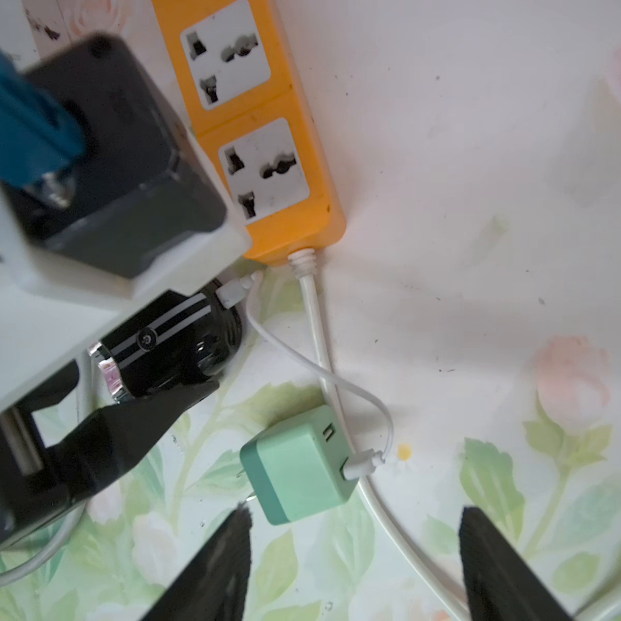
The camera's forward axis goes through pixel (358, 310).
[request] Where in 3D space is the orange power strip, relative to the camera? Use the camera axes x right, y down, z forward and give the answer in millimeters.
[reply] (-56, -114, 150)
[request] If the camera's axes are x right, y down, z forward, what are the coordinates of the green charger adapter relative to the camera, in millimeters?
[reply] (-28, 59, 161)
